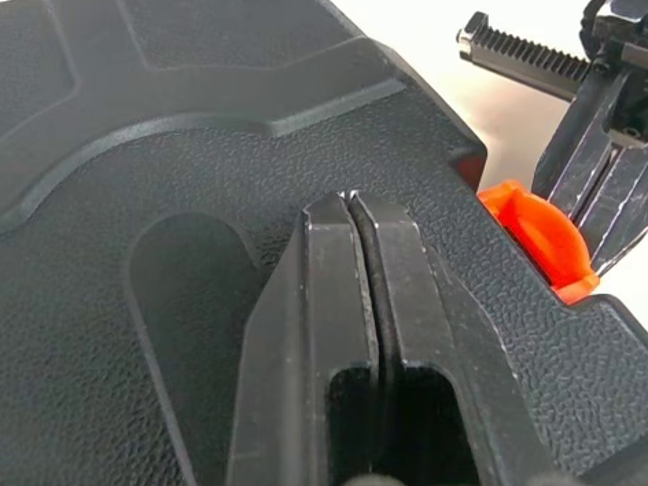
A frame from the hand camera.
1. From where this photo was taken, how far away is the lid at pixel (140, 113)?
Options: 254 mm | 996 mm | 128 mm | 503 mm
128 mm
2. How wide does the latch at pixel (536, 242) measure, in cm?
1.0 cm
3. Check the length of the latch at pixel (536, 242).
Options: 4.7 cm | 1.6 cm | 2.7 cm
2.7 cm
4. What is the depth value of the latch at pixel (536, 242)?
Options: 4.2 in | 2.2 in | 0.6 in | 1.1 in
4.2 in
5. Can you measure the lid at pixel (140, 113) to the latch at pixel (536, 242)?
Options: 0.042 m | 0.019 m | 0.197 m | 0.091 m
0.091 m
